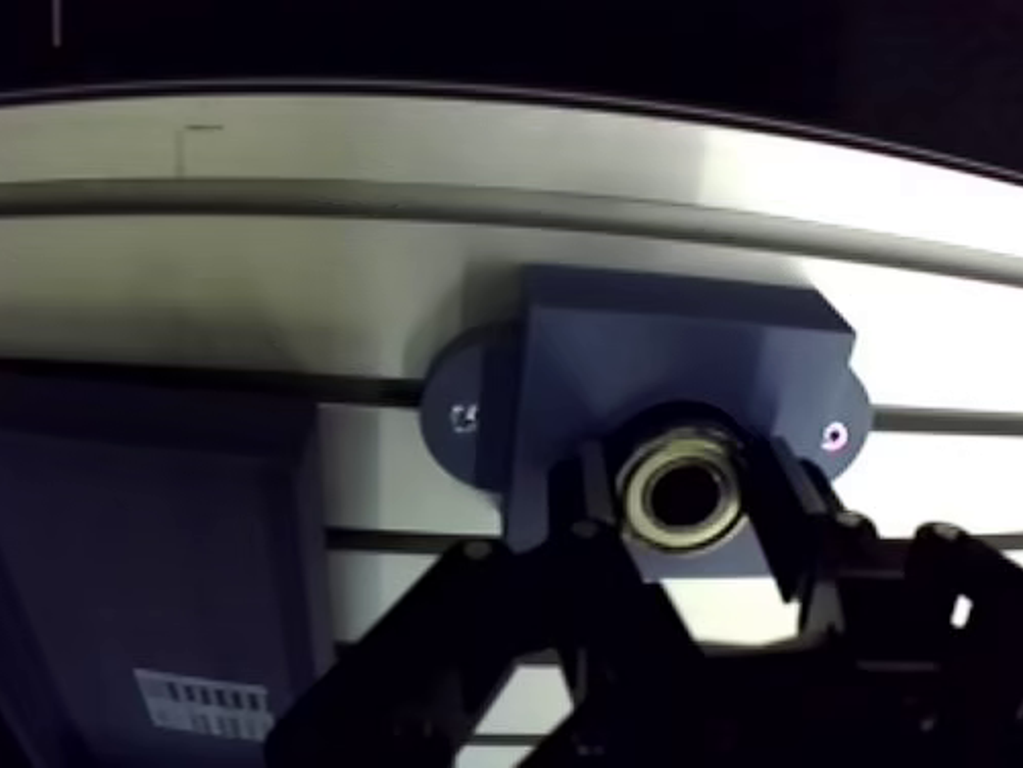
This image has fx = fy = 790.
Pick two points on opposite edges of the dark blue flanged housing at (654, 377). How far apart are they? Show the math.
Real size ≈ 10.3 cm
Opposite edges: (426, 431), (851, 332)
Size in the image = √((851 - 426)² + (431 - 332)²) = 436 px
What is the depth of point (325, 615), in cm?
20.8
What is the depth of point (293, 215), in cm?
17.0
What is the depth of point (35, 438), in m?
0.158
